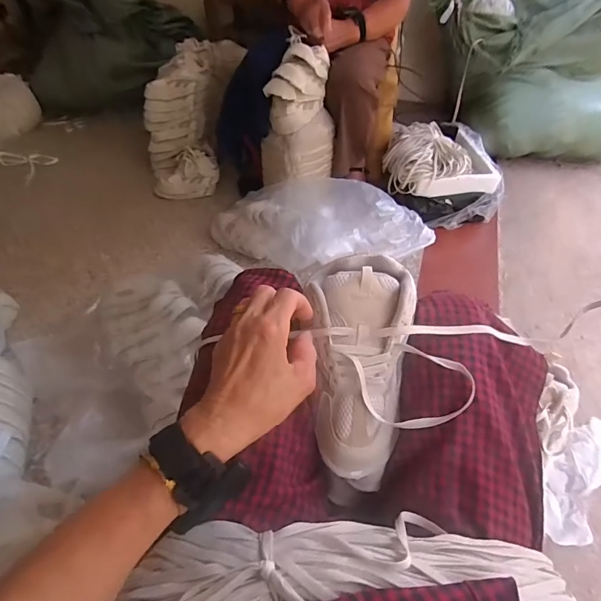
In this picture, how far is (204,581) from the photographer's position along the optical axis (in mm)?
295

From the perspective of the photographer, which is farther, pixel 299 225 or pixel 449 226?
pixel 449 226

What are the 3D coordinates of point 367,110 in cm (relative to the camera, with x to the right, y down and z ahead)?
(18.6, -52.5, 113.3)

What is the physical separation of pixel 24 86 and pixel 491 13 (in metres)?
1.795

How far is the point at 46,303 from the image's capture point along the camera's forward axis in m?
1.059

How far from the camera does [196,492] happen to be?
0.901 feet

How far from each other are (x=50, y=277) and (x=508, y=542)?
45.76 inches

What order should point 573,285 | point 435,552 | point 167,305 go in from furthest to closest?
point 573,285
point 167,305
point 435,552

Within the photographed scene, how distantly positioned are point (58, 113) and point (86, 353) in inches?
58.52

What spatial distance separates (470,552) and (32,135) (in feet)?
6.662

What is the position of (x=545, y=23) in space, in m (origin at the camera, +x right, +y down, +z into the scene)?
(0.800, -0.903, 1.337)

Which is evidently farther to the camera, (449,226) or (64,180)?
(64,180)

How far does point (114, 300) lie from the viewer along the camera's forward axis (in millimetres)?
908

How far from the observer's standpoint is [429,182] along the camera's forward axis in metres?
1.199

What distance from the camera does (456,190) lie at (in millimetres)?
1212

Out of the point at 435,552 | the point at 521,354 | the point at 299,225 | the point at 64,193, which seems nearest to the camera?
the point at 435,552

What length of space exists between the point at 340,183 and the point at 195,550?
3.224 ft

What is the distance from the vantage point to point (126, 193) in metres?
1.415

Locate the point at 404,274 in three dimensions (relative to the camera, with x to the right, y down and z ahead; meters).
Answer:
(0.108, -0.027, 0.427)

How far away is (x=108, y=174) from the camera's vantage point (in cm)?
149.5

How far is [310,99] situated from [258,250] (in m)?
0.423

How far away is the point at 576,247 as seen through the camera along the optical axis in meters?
1.307

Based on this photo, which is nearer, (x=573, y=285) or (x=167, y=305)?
(x=167, y=305)
